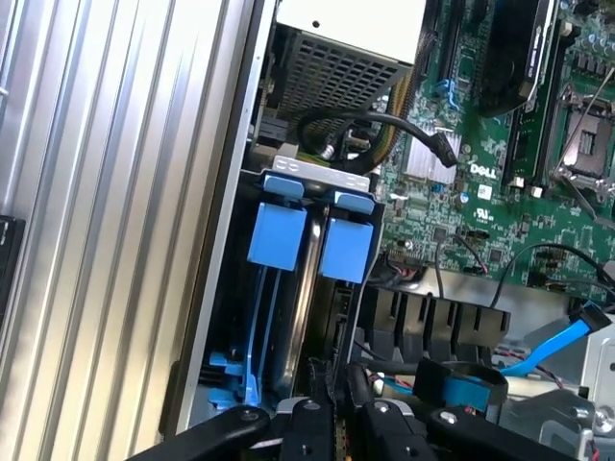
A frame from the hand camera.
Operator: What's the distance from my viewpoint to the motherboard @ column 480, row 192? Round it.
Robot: 34 centimetres
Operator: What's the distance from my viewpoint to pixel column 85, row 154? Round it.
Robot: 29 centimetres
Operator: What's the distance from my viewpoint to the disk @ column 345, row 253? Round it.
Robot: 17 centimetres
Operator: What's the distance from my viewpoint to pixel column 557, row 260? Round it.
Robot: 35 centimetres
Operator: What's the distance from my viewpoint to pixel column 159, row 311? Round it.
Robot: 31 centimetres
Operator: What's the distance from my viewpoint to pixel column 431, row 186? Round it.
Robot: 33 centimetres
